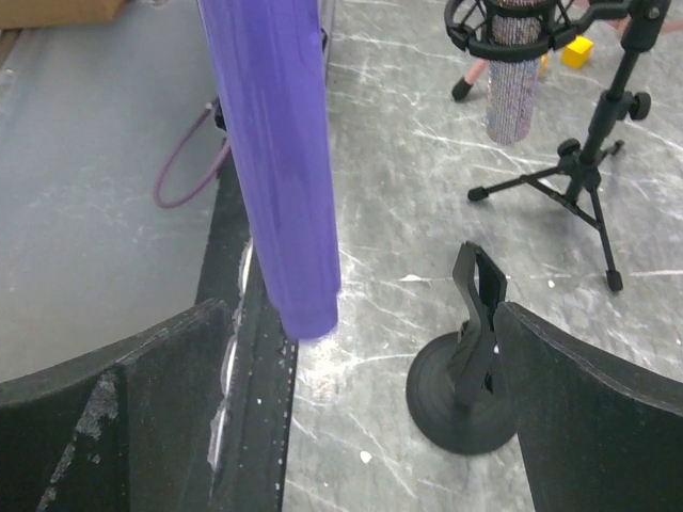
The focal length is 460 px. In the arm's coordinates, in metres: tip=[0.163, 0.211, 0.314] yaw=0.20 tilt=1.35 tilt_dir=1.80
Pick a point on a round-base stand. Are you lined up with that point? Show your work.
Round-base stand: pixel (470, 431)
Going straight down, the gripper lands at: (417, 427)
Error right in the picture: about 0.047 m
Error up in the picture: about -0.004 m
Picture right, in the arm's axes = (cos(yaw), sin(yaw)) = (cos(0.20), sin(0.20)) = (0.980, 0.199)
Picture up, in the arm's axes = (-sin(yaw), cos(yaw)) = (-0.199, 0.980)
Move = error right * picture right + error up * picture up = 0.047 * (0.980, 0.199) + (-0.004) * (-0.199, 0.980) = (0.047, 0.005) m
New position = tip + move = (0.163, 0.211) + (0.047, 0.005) = (0.210, 0.216) m
Length of the move = sqrt(0.047^2 + 0.005^2) = 0.047 m
Lined up (within 0.02 m)? 0.047 >= 0.02, so no
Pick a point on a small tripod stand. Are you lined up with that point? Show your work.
Small tripod stand: pixel (621, 104)
Going straight down, the gripper lands at: (417, 427)
Error right in the picture: about 0.173 m
Error up in the picture: about 0.210 m
Picture right, in the arm's axes = (cos(yaw), sin(yaw)) = (cos(0.20), sin(0.20)) = (0.980, 0.199)
Picture up, in the arm's axes = (-sin(yaw), cos(yaw)) = (-0.199, 0.980)
Move = error right * picture right + error up * picture up = 0.173 * (0.980, 0.199) + 0.210 * (-0.199, 0.980) = (0.128, 0.240) m
New position = tip + move = (0.163, 0.211) + (0.128, 0.240) = (0.291, 0.451) m
Length of the move = sqrt(0.128^2 + 0.240^2) = 0.272 m
Lined up (within 0.02 m)? 0.272 >= 0.02, so no
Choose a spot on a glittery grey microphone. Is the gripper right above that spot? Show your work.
Glittery grey microphone: pixel (510, 85)
Going straight down, the gripper lands at: (417, 427)
Error right in the picture: about 0.089 m
Error up in the picture: about 0.220 m
Picture right, in the arm's axes = (cos(yaw), sin(yaw)) = (cos(0.20), sin(0.20)) = (0.980, 0.199)
Picture up, in the arm's axes = (-sin(yaw), cos(yaw)) = (-0.199, 0.980)
Move = error right * picture right + error up * picture up = 0.089 * (0.980, 0.199) + 0.220 * (-0.199, 0.980) = (0.043, 0.233) m
New position = tip + move = (0.163, 0.211) + (0.043, 0.233) = (0.206, 0.444) m
Length of the move = sqrt(0.043^2 + 0.233^2) = 0.237 m
Lined up (within 0.02 m)? 0.237 >= 0.02, so no
